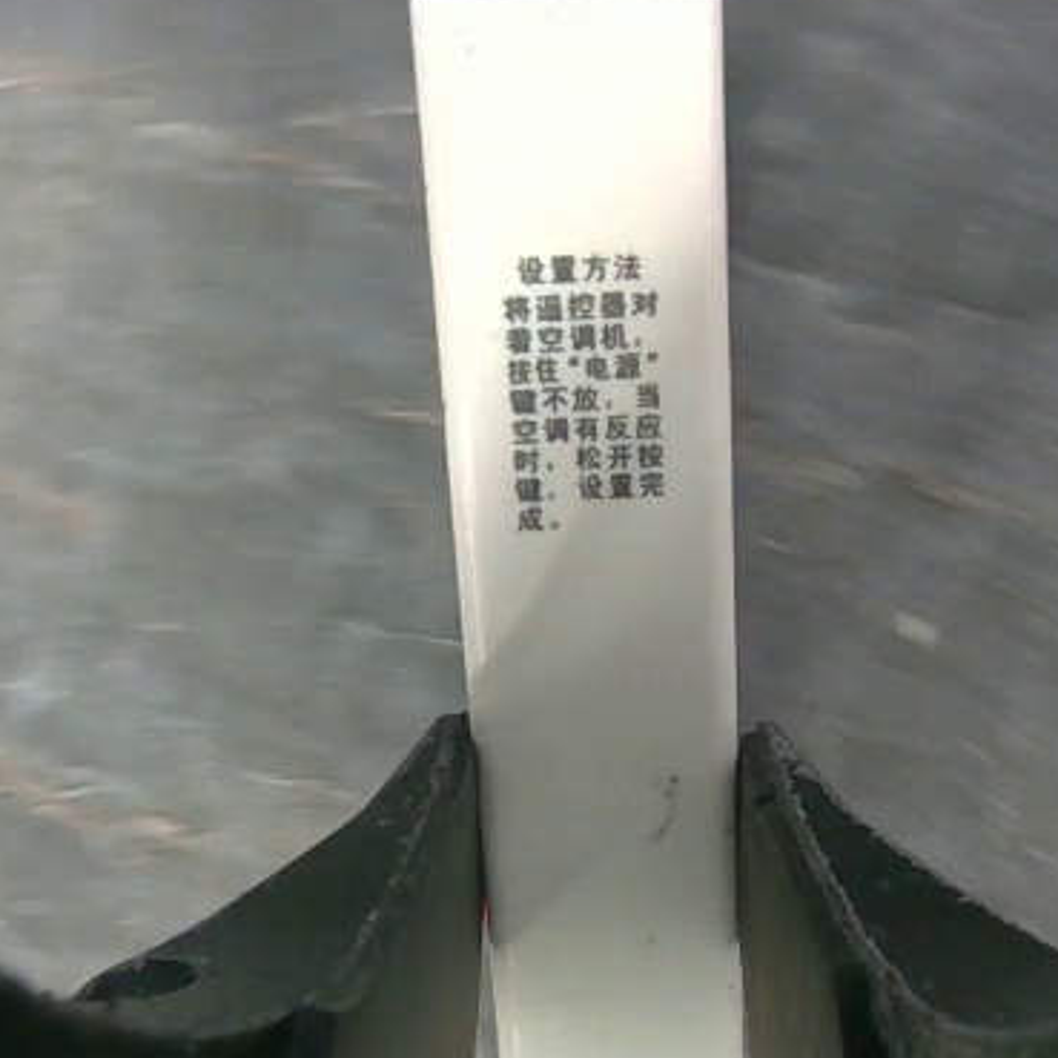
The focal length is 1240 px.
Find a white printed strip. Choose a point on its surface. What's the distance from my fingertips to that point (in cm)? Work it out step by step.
Where the fingertips would meet: pixel (616, 743), depth ≈ 15.0 cm
White printed strip: pixel (563, 70), depth ≈ 11.8 cm
Ahead = object depth − fingertip depth = 11.8 − 15.0 = -3.2 cm
Right of the fingertips ≈ -0.5 cm
Down from the fingertips ≈ -6.8 cm
Straight-line distance = √(ahead² + right² + down²) = √((-3.2)² + (-0.5)² + (-6.8)²) = 7.5 cm
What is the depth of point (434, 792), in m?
0.115
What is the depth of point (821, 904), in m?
0.091
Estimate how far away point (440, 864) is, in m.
0.103
